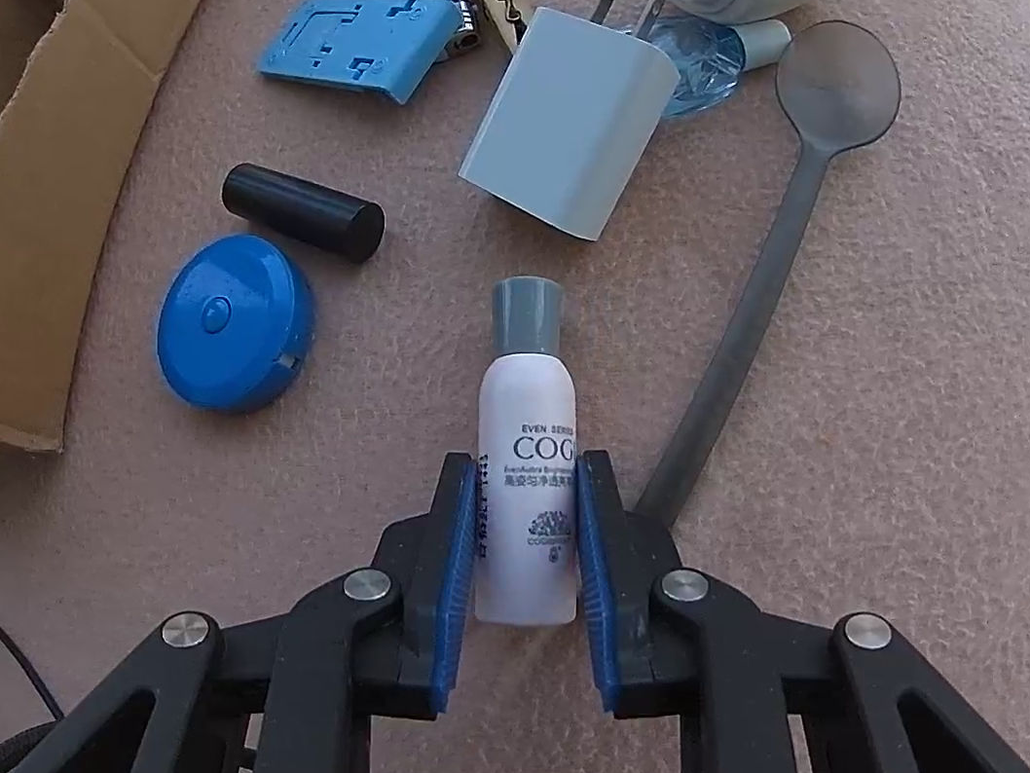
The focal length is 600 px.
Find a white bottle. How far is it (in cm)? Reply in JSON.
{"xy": [530, 419], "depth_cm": 11.5}
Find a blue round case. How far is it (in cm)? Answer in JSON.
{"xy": [231, 336], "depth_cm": 14.5}
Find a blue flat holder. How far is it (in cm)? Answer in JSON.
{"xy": [357, 44], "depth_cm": 16.9}
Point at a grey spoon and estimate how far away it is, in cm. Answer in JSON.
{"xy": [776, 243], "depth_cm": 13.7}
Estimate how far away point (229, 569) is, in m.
0.138
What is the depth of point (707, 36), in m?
0.147
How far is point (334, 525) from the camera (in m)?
0.137
